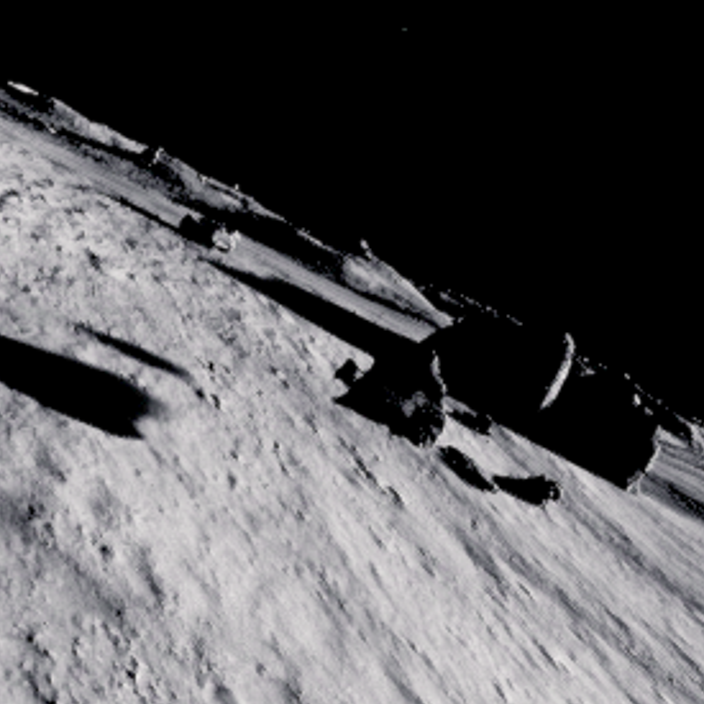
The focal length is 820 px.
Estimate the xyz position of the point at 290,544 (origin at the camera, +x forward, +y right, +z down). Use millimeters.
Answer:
(15485, -1156, 3696)

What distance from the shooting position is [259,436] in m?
20.1

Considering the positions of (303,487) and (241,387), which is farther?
(241,387)

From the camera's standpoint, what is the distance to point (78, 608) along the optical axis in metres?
9.83

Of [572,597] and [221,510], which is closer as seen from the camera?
[221,510]

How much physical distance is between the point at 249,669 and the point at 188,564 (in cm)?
212

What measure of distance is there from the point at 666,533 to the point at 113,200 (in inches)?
1511

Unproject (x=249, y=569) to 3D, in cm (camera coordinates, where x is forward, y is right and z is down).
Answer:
(1350, -169, 365)

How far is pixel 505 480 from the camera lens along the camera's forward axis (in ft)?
118

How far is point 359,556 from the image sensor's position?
56.2ft

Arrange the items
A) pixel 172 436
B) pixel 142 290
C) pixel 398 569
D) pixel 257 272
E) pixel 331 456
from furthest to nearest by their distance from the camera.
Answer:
pixel 257 272, pixel 142 290, pixel 331 456, pixel 398 569, pixel 172 436

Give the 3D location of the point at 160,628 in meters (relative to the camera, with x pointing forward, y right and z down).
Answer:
(10.49, -2.46, 3.59)

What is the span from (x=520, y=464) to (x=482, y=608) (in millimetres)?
23281

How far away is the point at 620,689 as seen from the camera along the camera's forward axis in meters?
20.3

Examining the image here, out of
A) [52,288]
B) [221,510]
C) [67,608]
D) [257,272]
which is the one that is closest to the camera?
[67,608]

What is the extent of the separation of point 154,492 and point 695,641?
25694mm

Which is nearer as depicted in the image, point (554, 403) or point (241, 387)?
point (241, 387)

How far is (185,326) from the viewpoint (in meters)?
24.7

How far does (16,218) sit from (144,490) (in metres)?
13.1

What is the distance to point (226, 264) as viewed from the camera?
129 ft

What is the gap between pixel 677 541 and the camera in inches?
1997

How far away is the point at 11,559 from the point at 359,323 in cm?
4111

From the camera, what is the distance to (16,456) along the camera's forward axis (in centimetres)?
1207
